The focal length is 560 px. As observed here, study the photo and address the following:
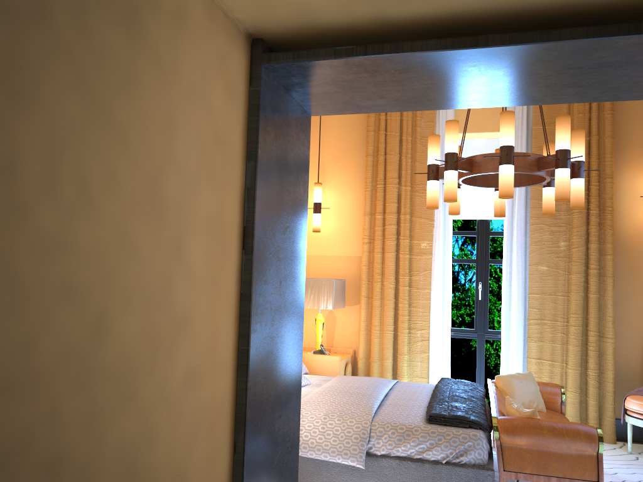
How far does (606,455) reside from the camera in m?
4.73

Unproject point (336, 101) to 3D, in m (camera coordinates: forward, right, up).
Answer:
(2.20, 0.06, 0.60)

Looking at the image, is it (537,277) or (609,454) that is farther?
(537,277)

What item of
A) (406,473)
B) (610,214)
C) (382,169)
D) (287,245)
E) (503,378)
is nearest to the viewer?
(287,245)

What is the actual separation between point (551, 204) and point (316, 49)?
9.36 ft

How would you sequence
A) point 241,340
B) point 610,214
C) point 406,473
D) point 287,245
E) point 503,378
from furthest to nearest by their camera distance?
point 610,214
point 503,378
point 406,473
point 287,245
point 241,340

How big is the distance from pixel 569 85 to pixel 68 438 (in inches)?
73.2

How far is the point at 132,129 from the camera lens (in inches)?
48.5

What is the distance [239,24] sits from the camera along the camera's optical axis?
5.76 feet

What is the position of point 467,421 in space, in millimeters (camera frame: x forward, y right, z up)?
(3446, 904, -1045)

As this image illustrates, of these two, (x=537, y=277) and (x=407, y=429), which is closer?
(x=407, y=429)

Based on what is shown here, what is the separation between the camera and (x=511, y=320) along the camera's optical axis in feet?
18.1

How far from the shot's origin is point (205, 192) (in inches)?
61.6

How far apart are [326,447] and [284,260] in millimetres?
1778

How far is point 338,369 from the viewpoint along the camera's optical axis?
5.33 meters

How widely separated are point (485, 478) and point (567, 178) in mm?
1868

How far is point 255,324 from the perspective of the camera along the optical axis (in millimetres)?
1840

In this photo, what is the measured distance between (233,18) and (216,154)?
1.45 feet

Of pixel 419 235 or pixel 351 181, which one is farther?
pixel 351 181

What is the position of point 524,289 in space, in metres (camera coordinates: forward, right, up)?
(5.45, 1.98, -0.36)

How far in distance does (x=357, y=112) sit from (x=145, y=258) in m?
1.32

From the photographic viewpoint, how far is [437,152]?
3981 millimetres

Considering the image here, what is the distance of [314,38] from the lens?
72.4 inches
